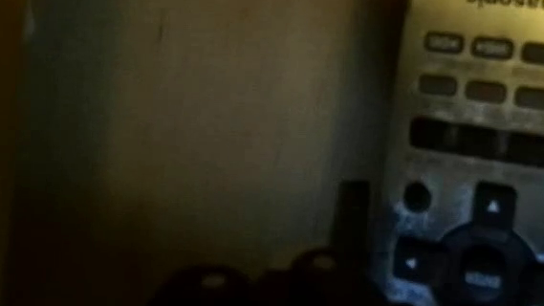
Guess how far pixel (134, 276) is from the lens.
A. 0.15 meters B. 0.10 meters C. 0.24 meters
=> C.
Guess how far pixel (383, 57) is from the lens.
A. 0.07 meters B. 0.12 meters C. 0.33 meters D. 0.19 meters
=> D.
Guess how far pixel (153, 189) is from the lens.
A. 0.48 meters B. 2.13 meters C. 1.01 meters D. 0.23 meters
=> D.
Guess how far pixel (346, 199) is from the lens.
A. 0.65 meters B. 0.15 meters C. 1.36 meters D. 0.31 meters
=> B.
